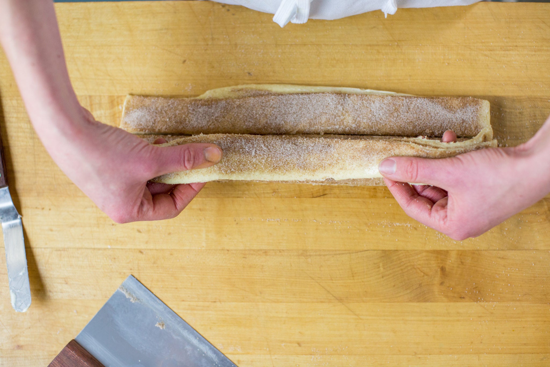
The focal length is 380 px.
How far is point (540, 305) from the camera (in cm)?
34.1
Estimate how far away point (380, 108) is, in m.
0.32
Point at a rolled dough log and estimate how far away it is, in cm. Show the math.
Position in the image: (302, 123)
Endpoints: (123, 126), (491, 131)
Apparent span = √((491 − 123)² + (131 − 126)²) = 368 px
Actual span ≈ 31.0 cm
Distance = focal length × actual span / apparent span = 380 × 31.0 / 368 = 32.0 cm
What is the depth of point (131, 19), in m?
0.34
